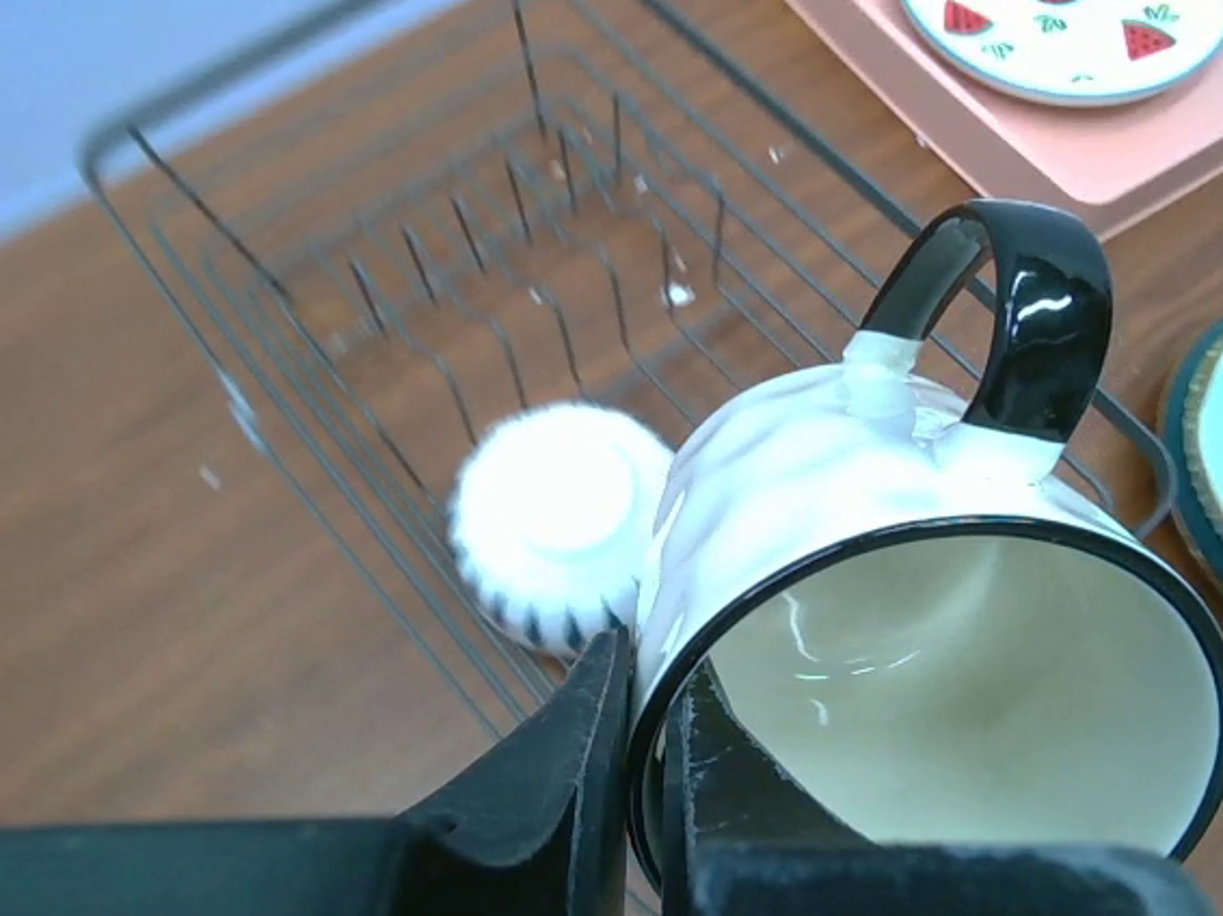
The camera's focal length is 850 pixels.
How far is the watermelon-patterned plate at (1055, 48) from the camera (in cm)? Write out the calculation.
Physical span ~ 16.2 cm
Edges: (936, 50), (1217, 50)
Apparent span = 1217 - 936 = 281 px
Distance from the camera = focal length * physical span / apparent span = 850 * 16.2 / 281 = 49.0 cm
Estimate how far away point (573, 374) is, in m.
0.445
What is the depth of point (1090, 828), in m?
0.139
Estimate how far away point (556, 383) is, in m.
0.443
